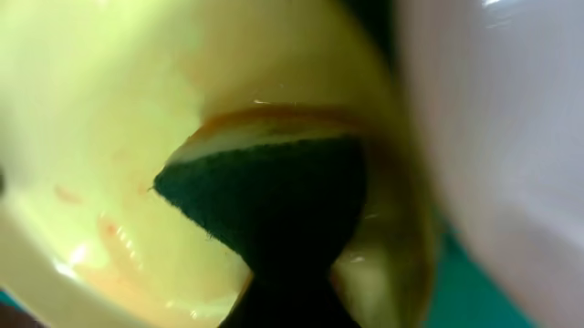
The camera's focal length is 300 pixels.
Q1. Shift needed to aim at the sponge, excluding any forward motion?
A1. 7 mm left / 34 mm up.

